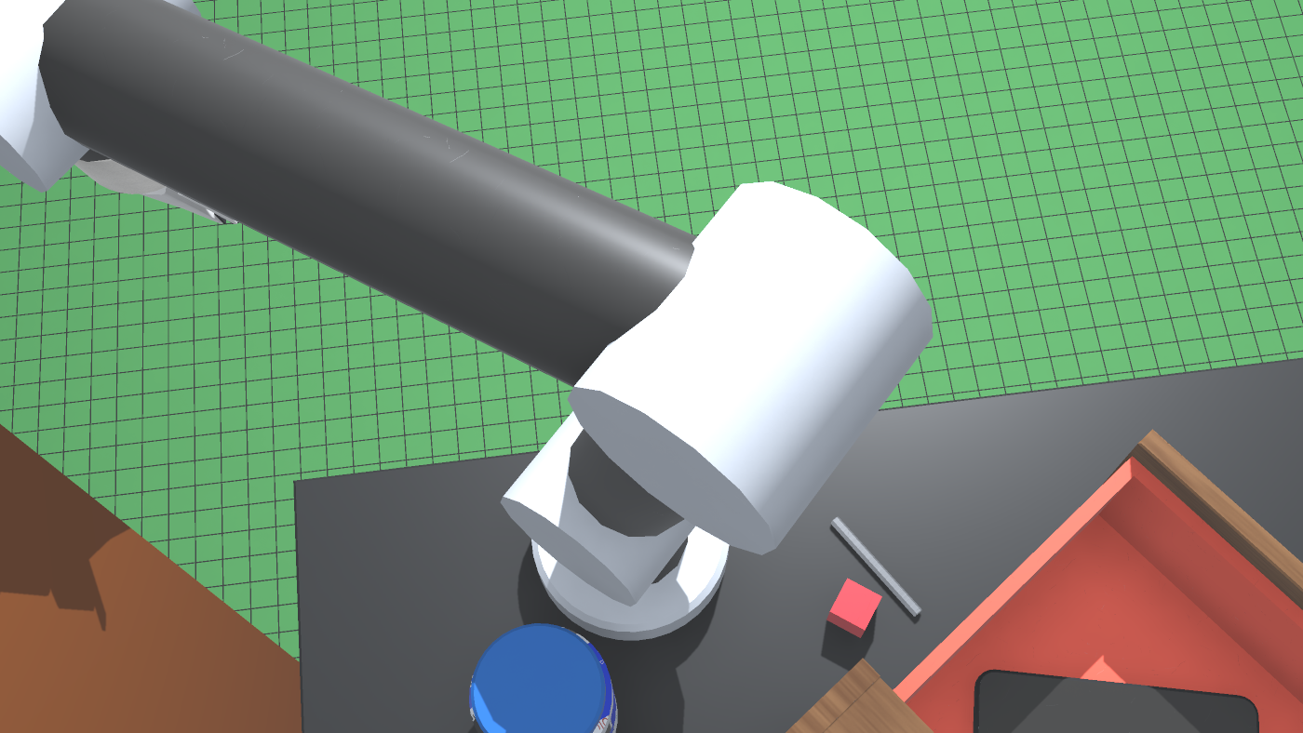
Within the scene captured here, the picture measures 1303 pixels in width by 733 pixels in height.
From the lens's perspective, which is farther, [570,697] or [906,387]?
[906,387]

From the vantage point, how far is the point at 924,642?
974 millimetres

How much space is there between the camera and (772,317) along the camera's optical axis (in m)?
0.537

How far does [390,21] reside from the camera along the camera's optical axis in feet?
6.963

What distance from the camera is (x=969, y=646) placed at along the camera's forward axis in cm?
84.9

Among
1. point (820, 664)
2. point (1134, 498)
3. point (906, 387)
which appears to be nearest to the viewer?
point (1134, 498)

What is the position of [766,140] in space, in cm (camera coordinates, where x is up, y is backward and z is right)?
(30.7, -203.8, 15.6)

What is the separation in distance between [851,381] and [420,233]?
179 millimetres

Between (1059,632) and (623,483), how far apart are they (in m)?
0.301

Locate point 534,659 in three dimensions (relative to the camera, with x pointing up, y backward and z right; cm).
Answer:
(-17.0, -86.8, -6.8)

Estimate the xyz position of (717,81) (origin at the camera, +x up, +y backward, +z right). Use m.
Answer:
(0.395, -2.075, 0.091)

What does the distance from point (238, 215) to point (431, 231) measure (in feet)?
0.338

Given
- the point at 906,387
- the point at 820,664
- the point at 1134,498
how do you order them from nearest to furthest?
the point at 1134,498 → the point at 820,664 → the point at 906,387

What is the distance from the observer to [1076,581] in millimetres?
862

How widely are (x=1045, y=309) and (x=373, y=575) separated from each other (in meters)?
1.188

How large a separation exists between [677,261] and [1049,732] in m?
0.409

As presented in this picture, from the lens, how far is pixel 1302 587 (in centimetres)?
76.5

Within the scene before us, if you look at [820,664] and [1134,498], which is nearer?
[1134,498]

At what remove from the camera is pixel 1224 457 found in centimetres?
101.7

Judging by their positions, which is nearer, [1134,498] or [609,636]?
[1134,498]

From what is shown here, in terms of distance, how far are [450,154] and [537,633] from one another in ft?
1.197

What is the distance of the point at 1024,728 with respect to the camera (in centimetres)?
82.3

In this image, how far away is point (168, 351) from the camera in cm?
193.9
